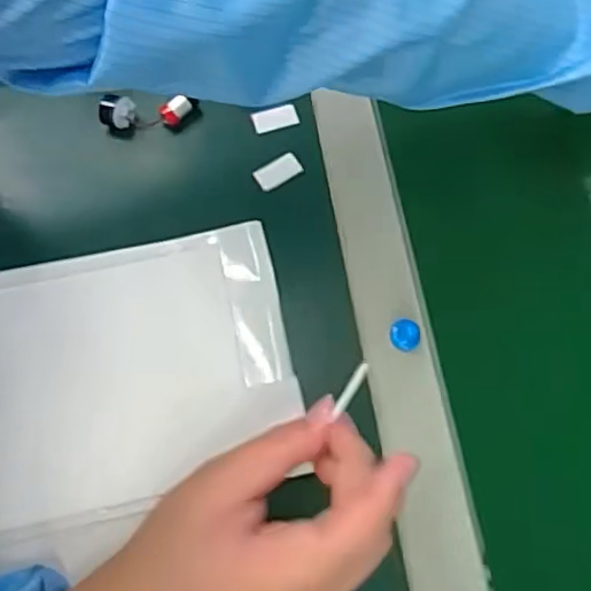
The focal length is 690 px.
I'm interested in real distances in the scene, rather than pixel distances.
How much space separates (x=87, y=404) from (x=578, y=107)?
34.0 cm

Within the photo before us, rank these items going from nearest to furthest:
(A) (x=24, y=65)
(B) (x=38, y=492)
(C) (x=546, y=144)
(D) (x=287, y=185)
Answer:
(A) (x=24, y=65) < (B) (x=38, y=492) < (D) (x=287, y=185) < (C) (x=546, y=144)

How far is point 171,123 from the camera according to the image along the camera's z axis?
45.6cm

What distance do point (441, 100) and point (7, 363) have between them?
301 mm

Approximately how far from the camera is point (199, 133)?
0.48 meters

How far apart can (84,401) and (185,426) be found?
0.06 meters

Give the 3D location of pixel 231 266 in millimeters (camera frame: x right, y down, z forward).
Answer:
(-40, -20, 431)

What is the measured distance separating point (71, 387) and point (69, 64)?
0.673 feet

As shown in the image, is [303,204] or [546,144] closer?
[303,204]

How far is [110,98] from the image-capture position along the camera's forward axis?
0.45 meters

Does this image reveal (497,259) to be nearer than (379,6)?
No

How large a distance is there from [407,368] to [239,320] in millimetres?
107

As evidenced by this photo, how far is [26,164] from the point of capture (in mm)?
486

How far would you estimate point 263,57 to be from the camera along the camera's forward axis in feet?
0.93

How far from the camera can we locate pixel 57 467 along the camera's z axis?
40.6 cm

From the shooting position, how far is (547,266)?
51.5 centimetres

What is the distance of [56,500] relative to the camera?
15.70 inches

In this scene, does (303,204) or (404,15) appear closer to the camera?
(404,15)

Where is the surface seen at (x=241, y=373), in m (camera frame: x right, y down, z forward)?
(-0.032, 0.042, 0.413)

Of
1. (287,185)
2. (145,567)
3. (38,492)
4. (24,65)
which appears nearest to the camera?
(24,65)

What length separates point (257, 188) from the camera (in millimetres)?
456

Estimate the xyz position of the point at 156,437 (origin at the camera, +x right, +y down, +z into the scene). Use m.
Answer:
(-0.079, 0.076, 0.408)

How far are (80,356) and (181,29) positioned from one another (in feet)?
0.77
